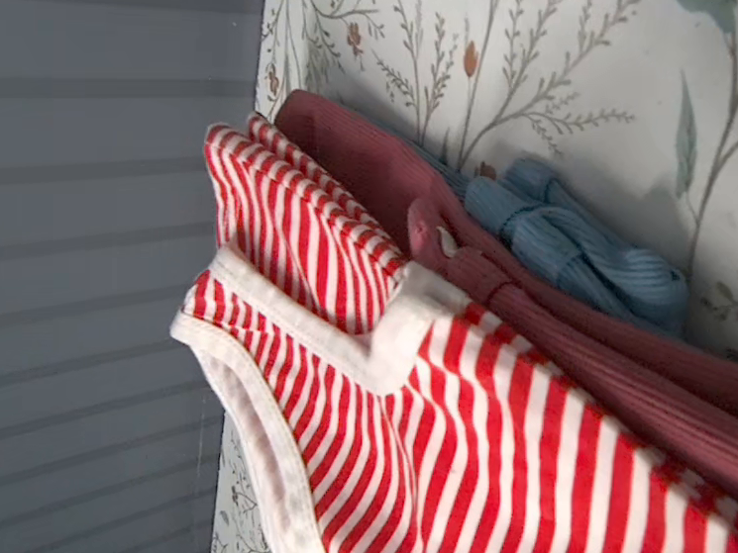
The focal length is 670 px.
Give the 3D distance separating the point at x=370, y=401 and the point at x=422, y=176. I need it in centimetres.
~7.4 centimeters
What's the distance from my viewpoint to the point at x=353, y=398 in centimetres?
~24.0 centimeters
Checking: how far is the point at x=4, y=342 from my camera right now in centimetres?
~54.5 centimeters
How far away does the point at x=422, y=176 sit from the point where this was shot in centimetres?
~23.6 centimeters
